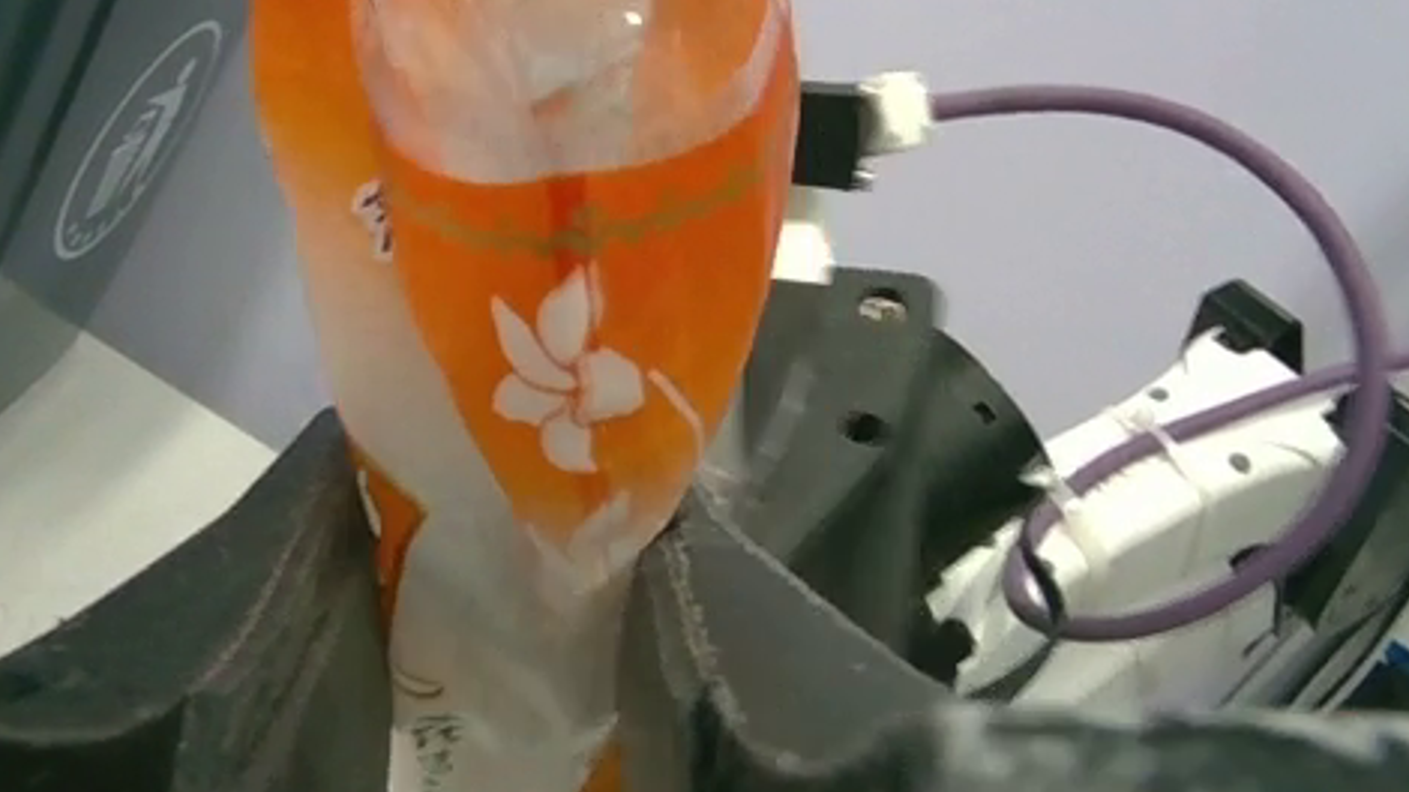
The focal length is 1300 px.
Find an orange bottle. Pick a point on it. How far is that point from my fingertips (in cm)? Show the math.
Where the fingertips would meet: pixel (508, 443), depth ~ 14.9 cm
Orange bottle: pixel (520, 1), depth ~ 8.1 cm
Ahead = object depth - fingertip depth = 8.1 - 14.9 = -6.8 cm
Right of the fingertips ~ 0.3 cm
Down from the fingertips ~ -3.5 cm
Straight-line distance = sqrt(ahead**2 + right**2 + down**2) = sqrt((-6.8)**2 + 0.3**2 + (-3.5)**2) = 7.7 cm
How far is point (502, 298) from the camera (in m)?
0.090
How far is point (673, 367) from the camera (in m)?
0.097
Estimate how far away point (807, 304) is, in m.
0.259
